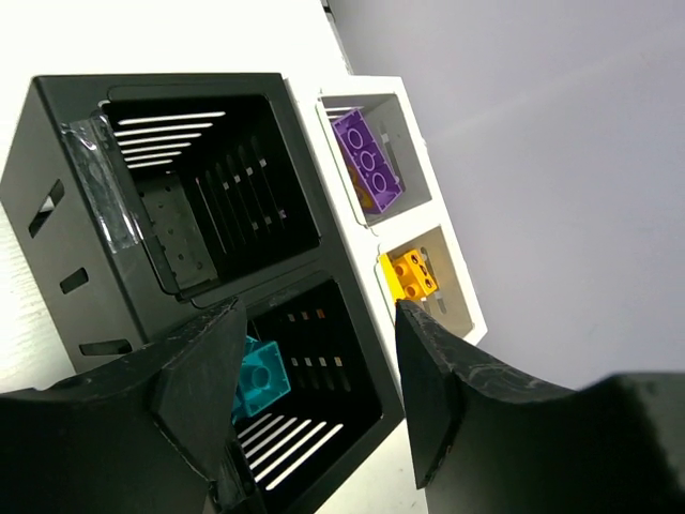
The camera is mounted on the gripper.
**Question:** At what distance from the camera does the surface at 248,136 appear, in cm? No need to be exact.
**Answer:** 21

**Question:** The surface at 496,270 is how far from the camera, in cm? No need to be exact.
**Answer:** 48

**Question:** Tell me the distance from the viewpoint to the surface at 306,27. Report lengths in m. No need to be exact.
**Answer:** 0.42

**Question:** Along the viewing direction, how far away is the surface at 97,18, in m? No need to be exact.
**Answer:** 0.28

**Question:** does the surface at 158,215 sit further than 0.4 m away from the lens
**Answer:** No.

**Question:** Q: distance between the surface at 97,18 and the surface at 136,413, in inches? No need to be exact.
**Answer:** 12

